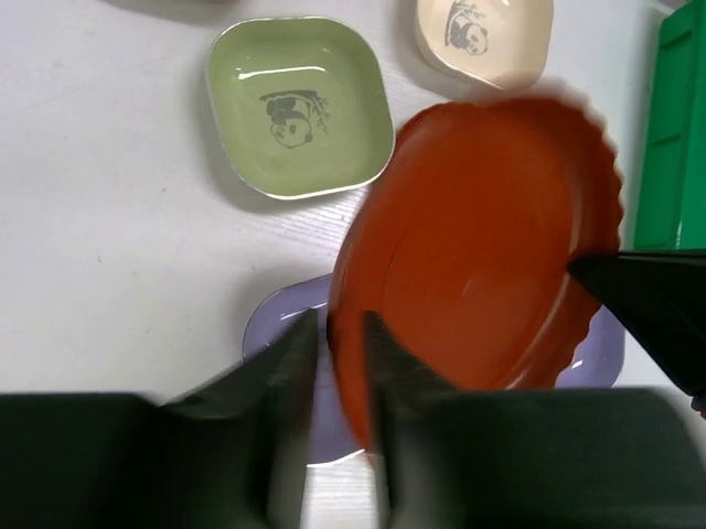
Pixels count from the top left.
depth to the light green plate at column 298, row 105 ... 37.3 cm
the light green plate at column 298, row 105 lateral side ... Left
